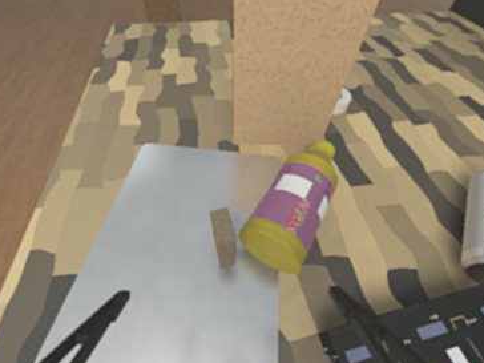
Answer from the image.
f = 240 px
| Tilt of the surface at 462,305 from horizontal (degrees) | 0 |
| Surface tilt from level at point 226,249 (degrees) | 90 |
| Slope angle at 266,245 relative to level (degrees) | 90 |
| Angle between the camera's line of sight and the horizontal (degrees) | 55 |
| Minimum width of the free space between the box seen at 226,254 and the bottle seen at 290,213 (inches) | 0.3 |
